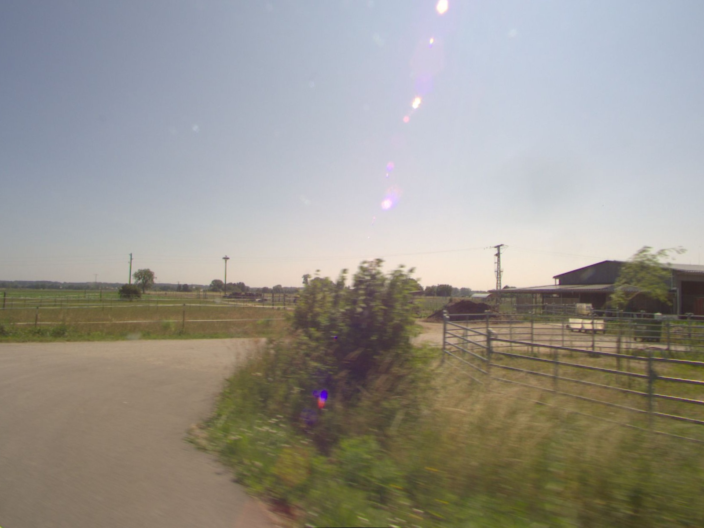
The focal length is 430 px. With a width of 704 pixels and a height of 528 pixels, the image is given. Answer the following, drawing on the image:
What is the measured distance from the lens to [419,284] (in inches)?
250

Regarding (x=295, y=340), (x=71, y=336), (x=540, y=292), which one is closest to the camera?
(x=295, y=340)

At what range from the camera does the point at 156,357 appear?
987cm

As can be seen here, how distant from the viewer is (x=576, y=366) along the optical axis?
15.9 metres

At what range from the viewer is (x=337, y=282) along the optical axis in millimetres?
5884

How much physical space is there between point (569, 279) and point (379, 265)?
61729mm

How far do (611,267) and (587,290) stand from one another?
30.9ft

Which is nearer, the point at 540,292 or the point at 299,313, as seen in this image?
the point at 299,313

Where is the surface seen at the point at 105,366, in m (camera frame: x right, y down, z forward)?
(-4.79, 1.92, 8.37)

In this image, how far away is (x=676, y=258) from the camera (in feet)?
40.0

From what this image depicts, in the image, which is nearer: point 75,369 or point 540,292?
point 75,369

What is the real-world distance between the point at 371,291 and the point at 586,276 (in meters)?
59.7

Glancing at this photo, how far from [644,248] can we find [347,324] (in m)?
10.6

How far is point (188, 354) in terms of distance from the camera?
10.7 meters

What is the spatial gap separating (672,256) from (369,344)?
11.1 metres

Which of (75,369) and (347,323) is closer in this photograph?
(347,323)

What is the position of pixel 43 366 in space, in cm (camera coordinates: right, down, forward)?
(-578, 185, 806)

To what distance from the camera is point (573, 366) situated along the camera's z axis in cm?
1592

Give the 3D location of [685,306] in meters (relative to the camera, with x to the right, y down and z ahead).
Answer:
(39.66, 4.90, 51.30)

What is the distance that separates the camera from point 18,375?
7.09 metres

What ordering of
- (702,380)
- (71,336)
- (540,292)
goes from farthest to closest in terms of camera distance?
(540,292) > (702,380) > (71,336)

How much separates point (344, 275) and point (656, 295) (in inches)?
445

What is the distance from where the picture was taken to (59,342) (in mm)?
12375
